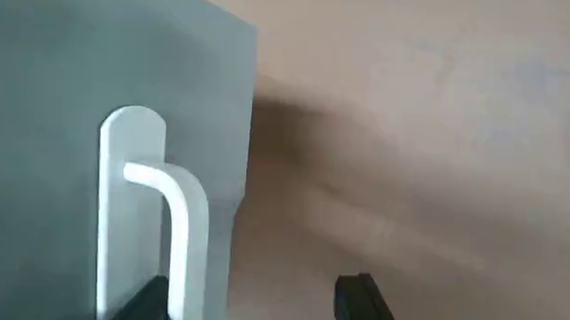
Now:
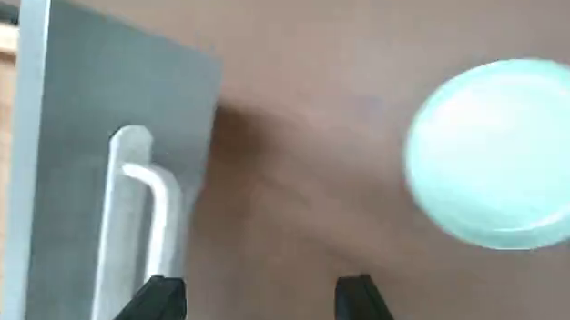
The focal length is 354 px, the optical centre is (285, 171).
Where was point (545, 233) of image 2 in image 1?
out of view
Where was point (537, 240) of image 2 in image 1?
out of view
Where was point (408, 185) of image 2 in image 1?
out of view
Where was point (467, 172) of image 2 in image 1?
out of view
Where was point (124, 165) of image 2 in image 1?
moved
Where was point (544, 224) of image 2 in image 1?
out of view
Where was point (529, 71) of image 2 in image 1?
out of view
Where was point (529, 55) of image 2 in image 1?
out of view
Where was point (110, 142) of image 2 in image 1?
moved
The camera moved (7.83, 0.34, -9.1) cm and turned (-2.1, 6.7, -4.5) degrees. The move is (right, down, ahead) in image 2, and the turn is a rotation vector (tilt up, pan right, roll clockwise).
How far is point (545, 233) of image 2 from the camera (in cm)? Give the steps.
Same point in image 1: out of view, so can't triangulate
Estimated depth ≈ 34.1 cm
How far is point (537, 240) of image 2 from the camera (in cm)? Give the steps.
Same point in image 1: out of view, so can't triangulate
Estimated depth ≈ 34.1 cm
